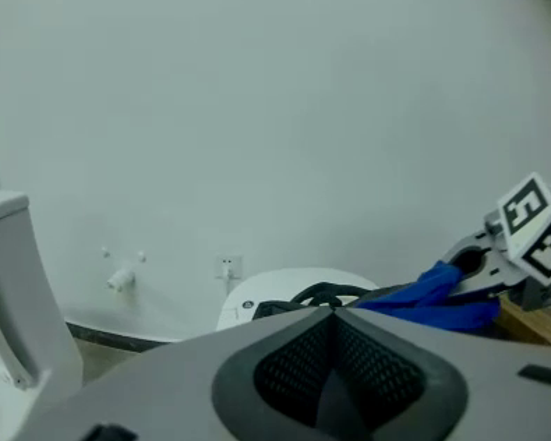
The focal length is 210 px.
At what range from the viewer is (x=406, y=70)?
0.507 meters

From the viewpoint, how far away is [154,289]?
2.465 ft

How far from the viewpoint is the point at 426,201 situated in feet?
2.173

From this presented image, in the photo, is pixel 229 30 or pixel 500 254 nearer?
pixel 500 254

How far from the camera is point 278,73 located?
0.533 meters

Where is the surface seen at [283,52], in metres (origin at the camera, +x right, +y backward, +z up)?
(0.000, -0.511, 0.482)

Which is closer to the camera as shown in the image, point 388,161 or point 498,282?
point 498,282

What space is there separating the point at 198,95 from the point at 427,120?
29.67 inches

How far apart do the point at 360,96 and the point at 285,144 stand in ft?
0.919

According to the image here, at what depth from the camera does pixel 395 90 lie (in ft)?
1.748

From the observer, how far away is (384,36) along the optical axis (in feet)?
1.553

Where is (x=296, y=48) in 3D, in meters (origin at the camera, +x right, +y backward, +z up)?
(0.035, -0.505, 0.499)

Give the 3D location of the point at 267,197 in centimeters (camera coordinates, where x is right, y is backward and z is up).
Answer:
(-2.7, -65.3, 7.0)

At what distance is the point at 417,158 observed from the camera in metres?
0.608

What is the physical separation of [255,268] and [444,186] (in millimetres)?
780

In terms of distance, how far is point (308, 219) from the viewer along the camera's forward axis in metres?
0.678

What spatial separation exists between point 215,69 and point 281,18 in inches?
9.61

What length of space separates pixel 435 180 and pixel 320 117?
505 millimetres

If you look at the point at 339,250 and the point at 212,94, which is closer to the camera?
the point at 212,94

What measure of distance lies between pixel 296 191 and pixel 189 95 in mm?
430

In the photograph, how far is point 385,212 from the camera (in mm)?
674
